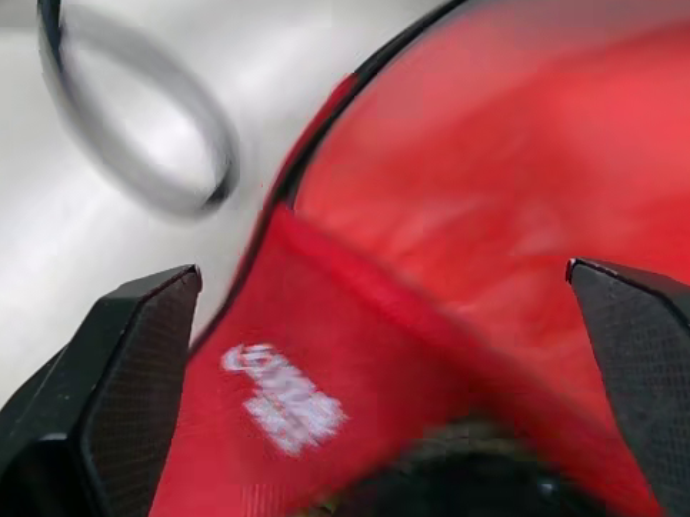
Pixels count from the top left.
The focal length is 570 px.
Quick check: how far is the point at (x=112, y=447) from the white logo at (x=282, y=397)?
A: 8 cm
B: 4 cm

A: 8 cm

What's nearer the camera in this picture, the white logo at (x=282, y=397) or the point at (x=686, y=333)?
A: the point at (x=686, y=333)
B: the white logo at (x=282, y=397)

A: the point at (x=686, y=333)

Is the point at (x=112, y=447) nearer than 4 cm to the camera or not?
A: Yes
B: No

B: No

